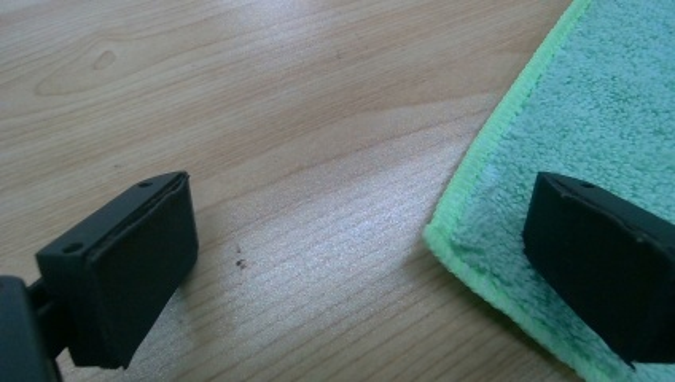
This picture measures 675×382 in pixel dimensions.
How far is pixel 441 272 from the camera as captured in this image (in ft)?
0.312

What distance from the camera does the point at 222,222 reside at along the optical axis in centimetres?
10.1

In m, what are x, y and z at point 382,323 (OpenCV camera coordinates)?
(0.012, 0.035, 0.091)

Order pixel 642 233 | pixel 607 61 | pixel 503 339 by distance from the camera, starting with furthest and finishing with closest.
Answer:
pixel 607 61 → pixel 503 339 → pixel 642 233

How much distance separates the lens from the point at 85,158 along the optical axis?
0.108 m

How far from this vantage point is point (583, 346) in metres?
0.079

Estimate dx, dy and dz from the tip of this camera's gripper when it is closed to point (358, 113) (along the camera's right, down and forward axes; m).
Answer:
(-0.002, -0.034, 0.003)

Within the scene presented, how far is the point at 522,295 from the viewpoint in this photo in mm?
84

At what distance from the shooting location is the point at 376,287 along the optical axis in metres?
0.094

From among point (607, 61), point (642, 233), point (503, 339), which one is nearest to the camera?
point (642, 233)

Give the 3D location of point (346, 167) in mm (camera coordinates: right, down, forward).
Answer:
(3, -7, 109)

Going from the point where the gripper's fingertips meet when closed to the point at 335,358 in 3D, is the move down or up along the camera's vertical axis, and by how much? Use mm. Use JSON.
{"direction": "down", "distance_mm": 35}

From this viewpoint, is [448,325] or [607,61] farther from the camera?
[607,61]

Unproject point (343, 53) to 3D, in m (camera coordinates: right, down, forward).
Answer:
(0.002, -0.051, 0.127)

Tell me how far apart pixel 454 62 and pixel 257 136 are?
7.6cm

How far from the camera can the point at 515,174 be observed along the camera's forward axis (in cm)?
9.7

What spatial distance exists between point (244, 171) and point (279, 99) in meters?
0.029

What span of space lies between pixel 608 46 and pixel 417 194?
0.086m

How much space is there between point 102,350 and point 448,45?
0.446 ft

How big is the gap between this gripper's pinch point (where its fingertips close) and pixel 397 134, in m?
0.028

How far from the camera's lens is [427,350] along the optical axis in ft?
0.290

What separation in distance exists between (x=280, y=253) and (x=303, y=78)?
0.205ft

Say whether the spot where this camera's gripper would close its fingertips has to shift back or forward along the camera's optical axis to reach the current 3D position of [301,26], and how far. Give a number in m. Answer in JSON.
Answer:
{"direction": "forward", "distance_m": 0.018}

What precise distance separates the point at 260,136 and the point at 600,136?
0.341 ft

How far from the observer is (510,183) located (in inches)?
3.77

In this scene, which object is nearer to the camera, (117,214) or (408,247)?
(117,214)

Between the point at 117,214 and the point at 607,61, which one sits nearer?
the point at 117,214
